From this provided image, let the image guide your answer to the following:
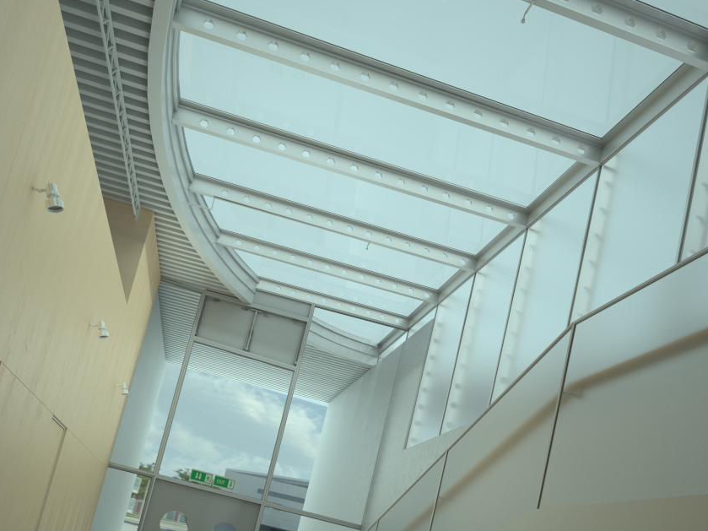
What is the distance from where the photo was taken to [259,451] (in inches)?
512

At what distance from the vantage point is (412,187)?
965 centimetres

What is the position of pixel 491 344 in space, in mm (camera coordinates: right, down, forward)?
(1814, 1007, 9590)

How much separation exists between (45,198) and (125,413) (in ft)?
26.0

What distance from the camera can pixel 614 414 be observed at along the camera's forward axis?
3060 millimetres

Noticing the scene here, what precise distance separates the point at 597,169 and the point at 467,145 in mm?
1470

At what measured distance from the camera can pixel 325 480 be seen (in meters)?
13.1

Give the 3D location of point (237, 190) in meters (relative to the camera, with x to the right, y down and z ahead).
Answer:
(-1.63, -0.98, 10.95)

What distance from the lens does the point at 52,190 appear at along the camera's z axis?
525cm

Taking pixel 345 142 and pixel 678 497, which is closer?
pixel 678 497

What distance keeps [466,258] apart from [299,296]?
396 centimetres

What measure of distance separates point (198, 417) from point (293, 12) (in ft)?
25.1

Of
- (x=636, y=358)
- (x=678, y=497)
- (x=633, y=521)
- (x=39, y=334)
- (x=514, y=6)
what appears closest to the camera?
(x=678, y=497)

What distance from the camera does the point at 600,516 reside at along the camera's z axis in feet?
9.20

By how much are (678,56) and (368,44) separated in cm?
276

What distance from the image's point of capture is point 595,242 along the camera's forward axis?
25.2 ft

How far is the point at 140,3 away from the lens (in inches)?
283

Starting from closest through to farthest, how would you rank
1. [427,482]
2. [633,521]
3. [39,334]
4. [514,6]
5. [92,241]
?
[633,521] < [427,482] < [39,334] < [514,6] < [92,241]

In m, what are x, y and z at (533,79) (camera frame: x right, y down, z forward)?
(1.72, -1.68, 7.68)

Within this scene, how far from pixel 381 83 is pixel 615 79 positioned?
7.27ft

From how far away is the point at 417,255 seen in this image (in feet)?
37.1

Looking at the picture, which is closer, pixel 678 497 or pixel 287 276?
pixel 678 497

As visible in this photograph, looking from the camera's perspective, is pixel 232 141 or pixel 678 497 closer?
pixel 678 497
